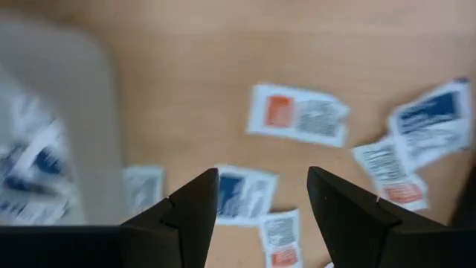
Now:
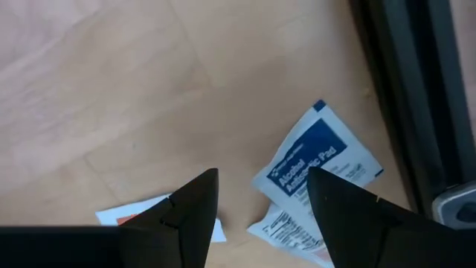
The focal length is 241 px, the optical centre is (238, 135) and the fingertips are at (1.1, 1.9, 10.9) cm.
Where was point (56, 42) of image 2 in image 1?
out of view
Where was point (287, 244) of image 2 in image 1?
[374, 171]
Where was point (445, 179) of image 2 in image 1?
out of view
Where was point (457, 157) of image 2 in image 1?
out of view
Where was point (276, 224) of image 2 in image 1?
[378, 152]
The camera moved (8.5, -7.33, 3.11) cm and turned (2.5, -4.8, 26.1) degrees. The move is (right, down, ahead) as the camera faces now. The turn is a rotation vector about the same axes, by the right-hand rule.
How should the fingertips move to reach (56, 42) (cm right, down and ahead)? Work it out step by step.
Same point in image 1: out of view, so can't triangulate
Depth by eye ≈ 9.6 cm
Right of the camera ≈ -7.4 cm
Down from the camera ≈ -3.8 cm
From the fingertips = (right, down, depth) − fingertips = (-7.4, -3.8, 9.6) − (1.1, 1.9, 10.9) = (-8.5, -5.7, -1.3) cm
Between the fingers? no
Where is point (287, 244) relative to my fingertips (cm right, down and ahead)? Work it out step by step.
Same point in image 1: (374, 171)
Lens distortion: small
Corrected for the turn = (374, 171) rotated by (-2.5, 4.8, -26.1) degrees = (406, 112)
Parallax in y = 112 − 244 = -132 px
Pixels from centre = 112 − 135 = -23 px
Depth = (focal length × move down − pixels from centre × move ahead) / parallax = (241 × (-7.33) − (-23) × 3.11) / (-132) = (-1766.53 − (-71.53)) / (-132) = -1695 / (-132) = 12.8 cm
Right of the camera = (x − centre x) × depth / focal length = (287 − 238) × 12.8 / 241 = 2.6 cm
Down from the camera = (y − centre y) × depth / focal length = (244 − 135) × 12.8 / 241 = 5.8 cm
From the fingertips = (right, down, depth) − fingertips = (2.6, 5.8, 12.8) − (1.1, 1.9, 10.9) = (1.5, 3.9, 1.9) cm
Between the fingers? no
